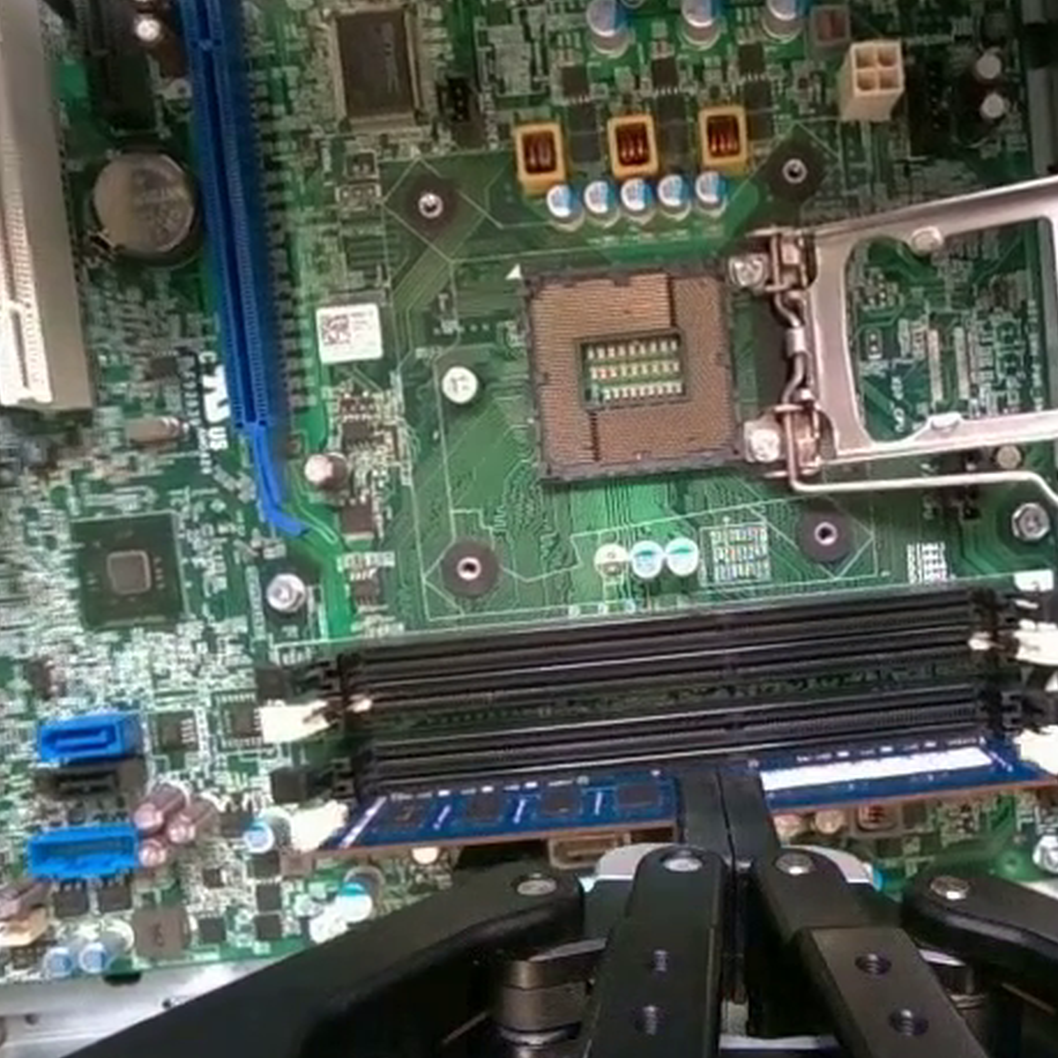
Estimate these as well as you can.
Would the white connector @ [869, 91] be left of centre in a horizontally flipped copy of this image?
Yes.
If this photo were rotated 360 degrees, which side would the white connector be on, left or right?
Right.
